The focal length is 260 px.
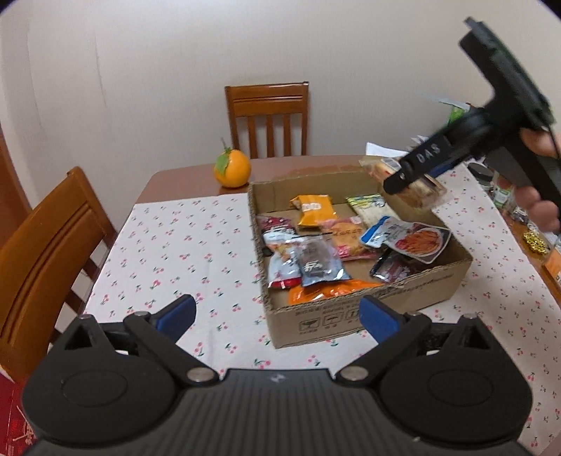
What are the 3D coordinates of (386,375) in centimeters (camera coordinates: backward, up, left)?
(-5.6, -3.6, -2.8)

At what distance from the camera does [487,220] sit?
41.4cm

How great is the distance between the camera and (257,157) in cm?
120.4

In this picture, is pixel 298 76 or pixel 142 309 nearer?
pixel 142 309

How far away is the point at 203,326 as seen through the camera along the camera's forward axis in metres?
0.286

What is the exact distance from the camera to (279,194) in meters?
0.425

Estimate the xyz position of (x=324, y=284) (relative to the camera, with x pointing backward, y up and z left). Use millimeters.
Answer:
(-286, -54, -52)

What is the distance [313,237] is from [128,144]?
1247 millimetres

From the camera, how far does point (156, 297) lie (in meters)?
0.318

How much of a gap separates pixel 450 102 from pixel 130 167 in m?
1.700

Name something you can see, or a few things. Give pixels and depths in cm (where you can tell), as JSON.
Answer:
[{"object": "open cardboard box", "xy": [337, 321], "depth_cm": 24.8}, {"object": "orange", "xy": [232, 168], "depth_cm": 49.8}, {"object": "tan snack packet", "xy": [377, 165]}]

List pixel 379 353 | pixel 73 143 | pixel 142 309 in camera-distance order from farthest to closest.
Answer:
pixel 73 143 → pixel 142 309 → pixel 379 353

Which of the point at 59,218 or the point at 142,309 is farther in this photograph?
the point at 59,218

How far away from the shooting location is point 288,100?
1067 mm

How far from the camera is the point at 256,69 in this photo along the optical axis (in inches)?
39.70

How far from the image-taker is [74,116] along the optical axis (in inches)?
38.09

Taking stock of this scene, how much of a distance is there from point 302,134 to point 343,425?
1.236 metres

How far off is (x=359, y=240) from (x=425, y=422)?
0.310 meters
